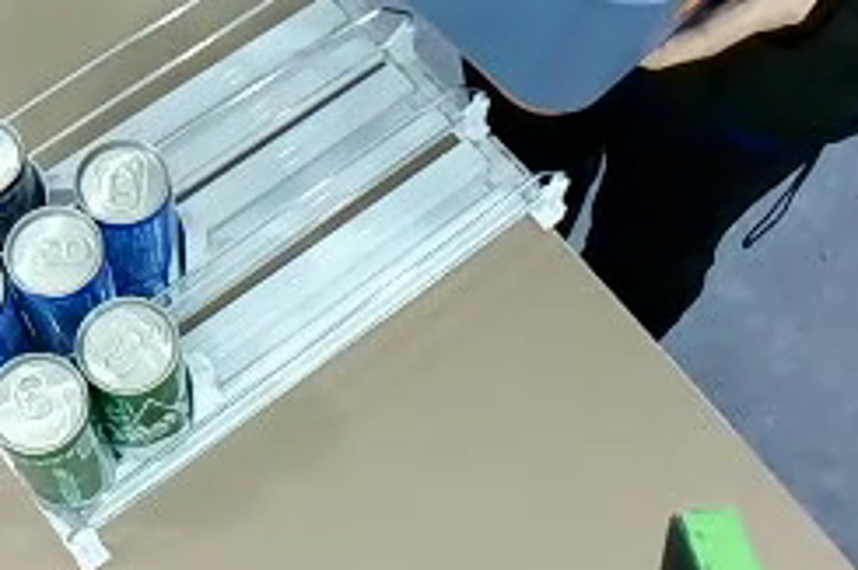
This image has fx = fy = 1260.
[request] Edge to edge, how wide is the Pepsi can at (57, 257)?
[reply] About 4.7 cm
